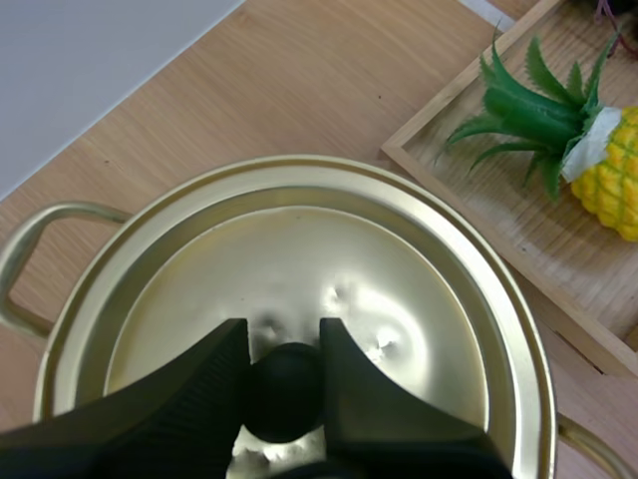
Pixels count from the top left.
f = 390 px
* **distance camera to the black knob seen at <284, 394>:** 11.1 centimeters.
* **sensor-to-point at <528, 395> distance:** 12.6 centimeters.
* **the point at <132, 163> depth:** 23.8 centimeters.
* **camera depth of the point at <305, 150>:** 23.4 centimeters.
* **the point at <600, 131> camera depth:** 16.6 centimeters.
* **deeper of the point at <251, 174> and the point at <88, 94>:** The point at <88, 94>.
